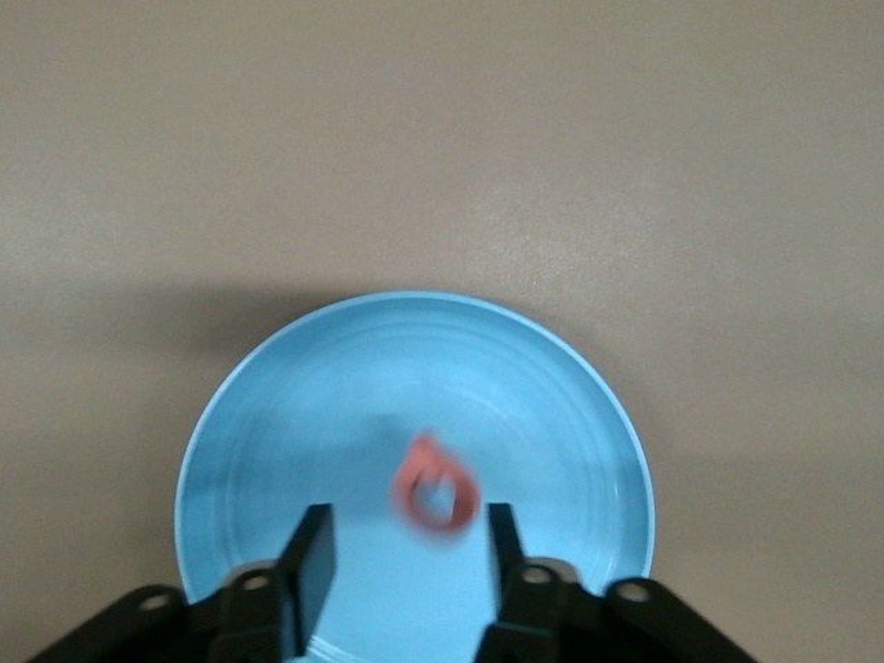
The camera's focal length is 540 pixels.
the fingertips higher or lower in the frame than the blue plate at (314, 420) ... lower
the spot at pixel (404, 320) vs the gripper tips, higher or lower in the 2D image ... higher
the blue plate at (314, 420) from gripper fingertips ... 9 cm
